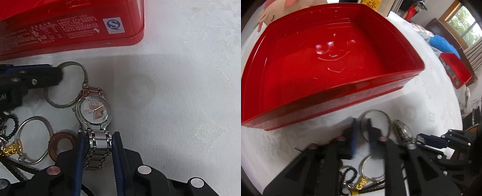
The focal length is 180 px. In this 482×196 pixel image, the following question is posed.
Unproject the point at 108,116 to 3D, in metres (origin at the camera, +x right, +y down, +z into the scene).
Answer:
(-0.010, 0.015, 0.138)

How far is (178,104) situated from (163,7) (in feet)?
0.362

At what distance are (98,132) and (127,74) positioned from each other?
0.201 feet

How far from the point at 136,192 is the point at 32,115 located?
5.35 inches

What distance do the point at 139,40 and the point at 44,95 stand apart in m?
0.109

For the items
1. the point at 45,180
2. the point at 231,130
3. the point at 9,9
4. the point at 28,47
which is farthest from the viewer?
the point at 9,9

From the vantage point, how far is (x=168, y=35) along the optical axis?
157mm

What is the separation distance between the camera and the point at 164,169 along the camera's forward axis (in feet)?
0.392

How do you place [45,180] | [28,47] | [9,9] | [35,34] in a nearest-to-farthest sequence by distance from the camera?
1. [45,180]
2. [35,34]
3. [28,47]
4. [9,9]

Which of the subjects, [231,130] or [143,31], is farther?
[143,31]

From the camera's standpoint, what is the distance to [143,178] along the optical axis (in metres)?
0.075

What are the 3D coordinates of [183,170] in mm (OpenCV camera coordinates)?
(48, 53, 116)

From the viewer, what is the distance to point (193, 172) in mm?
113

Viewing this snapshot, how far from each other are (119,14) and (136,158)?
104mm

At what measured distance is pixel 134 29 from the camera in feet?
0.473

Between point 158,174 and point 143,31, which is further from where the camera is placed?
point 143,31

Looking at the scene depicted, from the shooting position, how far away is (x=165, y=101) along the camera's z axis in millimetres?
137

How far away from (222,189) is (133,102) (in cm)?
10.2

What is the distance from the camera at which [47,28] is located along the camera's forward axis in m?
0.143

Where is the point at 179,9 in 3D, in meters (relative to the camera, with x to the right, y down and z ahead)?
(0.066, -0.094, 0.164)

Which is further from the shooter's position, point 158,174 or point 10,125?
point 10,125

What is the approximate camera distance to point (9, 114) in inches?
6.32

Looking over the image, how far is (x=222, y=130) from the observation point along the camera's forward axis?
0.387ft
